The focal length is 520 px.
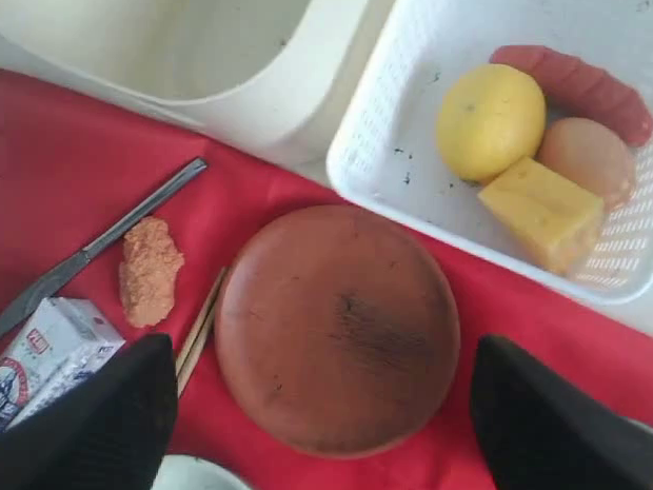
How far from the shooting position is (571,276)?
0.269 metres

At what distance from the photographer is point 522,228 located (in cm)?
25.0

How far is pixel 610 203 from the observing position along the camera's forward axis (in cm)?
26.7

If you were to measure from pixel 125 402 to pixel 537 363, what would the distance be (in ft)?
0.254

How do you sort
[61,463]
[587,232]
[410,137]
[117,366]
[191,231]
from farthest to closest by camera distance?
1. [191,231]
2. [410,137]
3. [587,232]
4. [117,366]
5. [61,463]

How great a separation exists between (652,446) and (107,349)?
33.2 centimetres

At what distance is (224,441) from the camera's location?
1.103 feet

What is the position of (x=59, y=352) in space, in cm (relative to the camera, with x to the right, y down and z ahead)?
(-16.3, 6.5, 32.1)

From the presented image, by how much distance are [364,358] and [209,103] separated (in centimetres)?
17.9

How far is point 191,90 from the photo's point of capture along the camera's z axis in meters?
0.369

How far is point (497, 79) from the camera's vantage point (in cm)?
26.6

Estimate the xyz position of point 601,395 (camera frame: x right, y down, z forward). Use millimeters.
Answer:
(146, 80, 283)

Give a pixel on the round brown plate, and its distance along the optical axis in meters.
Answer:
(336, 326), 0.321 meters

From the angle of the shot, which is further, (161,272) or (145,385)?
(161,272)

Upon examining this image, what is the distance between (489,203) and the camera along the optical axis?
267 millimetres

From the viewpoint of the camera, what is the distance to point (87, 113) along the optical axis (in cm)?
37.7

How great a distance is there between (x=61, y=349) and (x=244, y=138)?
0.576 feet

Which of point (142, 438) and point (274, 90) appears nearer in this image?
point (142, 438)
